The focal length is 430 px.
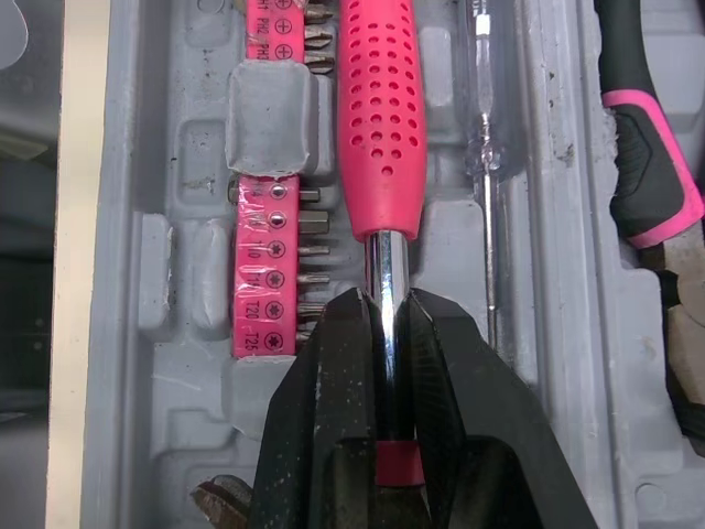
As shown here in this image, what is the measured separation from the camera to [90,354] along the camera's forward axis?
105 mm

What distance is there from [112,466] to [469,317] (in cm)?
9.2

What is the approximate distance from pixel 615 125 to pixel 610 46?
24 mm

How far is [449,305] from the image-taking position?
88 mm

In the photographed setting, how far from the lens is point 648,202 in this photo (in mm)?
114

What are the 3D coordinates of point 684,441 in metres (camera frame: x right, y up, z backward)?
(0.090, -0.047, -0.115)

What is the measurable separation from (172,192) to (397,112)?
6.6 centimetres

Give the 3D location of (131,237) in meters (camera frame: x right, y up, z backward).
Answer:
(-0.059, 0.008, -0.113)

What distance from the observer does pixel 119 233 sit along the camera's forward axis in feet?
0.365

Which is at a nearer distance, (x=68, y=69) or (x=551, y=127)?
(x=551, y=127)

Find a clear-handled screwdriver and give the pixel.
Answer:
(486, 164)

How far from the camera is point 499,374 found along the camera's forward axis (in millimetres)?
67

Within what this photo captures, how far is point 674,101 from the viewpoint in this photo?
0.401 ft

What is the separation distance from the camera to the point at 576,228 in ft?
0.362

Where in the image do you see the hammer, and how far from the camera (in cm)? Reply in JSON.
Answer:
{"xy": [650, 165], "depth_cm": 11.4}

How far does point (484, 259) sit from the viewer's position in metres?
0.112

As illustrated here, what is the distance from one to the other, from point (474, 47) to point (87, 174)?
4.75 inches

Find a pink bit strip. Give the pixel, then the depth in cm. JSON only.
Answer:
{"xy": [270, 274], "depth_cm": 10.9}
